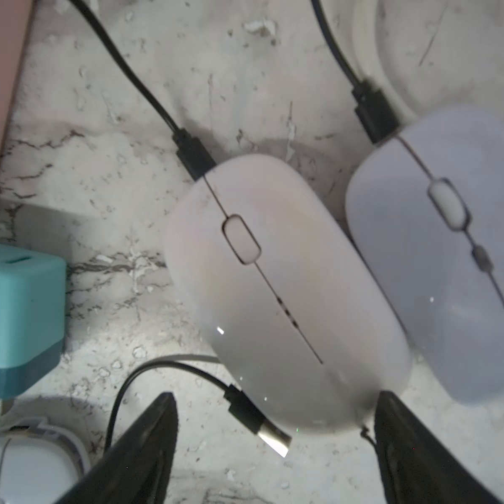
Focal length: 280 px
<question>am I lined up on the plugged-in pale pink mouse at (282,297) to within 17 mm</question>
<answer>No.</answer>
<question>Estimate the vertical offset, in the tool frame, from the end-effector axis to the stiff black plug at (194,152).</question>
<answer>72 mm up.</answer>
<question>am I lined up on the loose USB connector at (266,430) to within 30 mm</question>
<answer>Yes.</answer>
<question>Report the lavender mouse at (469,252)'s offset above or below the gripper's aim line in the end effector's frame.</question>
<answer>47 mm up.</answer>
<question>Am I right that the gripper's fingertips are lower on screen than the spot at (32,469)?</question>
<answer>No.</answer>
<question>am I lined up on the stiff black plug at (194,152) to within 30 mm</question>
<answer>No.</answer>
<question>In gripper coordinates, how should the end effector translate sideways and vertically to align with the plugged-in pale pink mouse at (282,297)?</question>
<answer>4 mm to the right, then 34 mm up.</answer>
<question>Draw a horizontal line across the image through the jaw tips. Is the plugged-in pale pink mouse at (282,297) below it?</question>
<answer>No.</answer>
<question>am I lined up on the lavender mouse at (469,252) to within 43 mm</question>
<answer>No.</answer>
